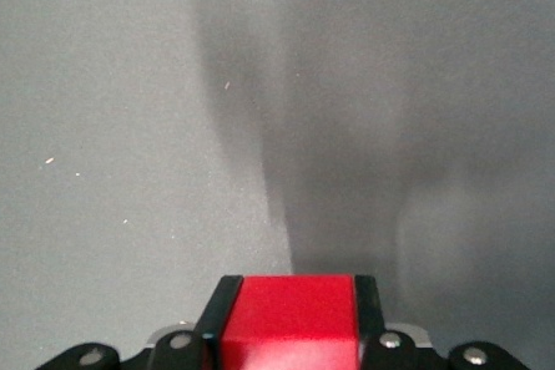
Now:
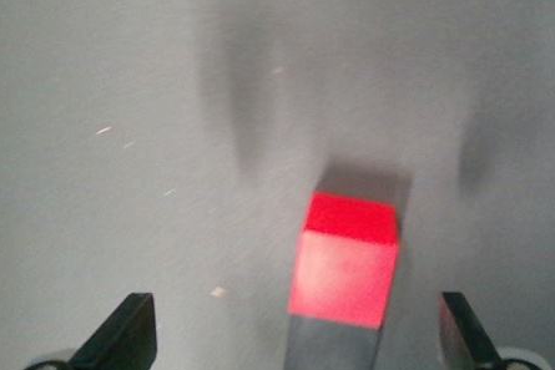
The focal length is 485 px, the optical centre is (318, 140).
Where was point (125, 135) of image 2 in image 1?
[73, 163]
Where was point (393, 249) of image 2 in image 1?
moved
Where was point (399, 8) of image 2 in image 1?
[350, 11]
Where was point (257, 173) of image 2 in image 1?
[215, 195]
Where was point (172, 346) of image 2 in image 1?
out of view
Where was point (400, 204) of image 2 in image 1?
[369, 218]
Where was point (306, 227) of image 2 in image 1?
moved
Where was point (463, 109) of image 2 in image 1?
[426, 113]
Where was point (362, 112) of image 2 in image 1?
[320, 124]
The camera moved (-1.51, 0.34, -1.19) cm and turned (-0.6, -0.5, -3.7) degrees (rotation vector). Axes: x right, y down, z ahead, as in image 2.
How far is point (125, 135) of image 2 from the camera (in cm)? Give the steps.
Same point in image 1: (73, 163)
Lens distortion: small
Corrected for the turn = (73, 163) rotated by (0.6, 0.5, 3.7) degrees = (78, 142)
Shift in x = 78 − 125 = -47 px
Pixels from centre = 78 − 318 = -240 px
Depth = (focal length × move right − pixels from centre × move ahead) ÷ shift = (485 × (-1.51) − (-240) × (-1.19)) ÷ (-47) = (-732.35 − 285.6) ÷ (-47) = -1017.95 ÷ (-47) = 21.7 cm
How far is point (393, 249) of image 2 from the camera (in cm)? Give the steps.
Same point in image 1: it moved, so can't triangulate
Estimated depth ≈ 17.5 cm
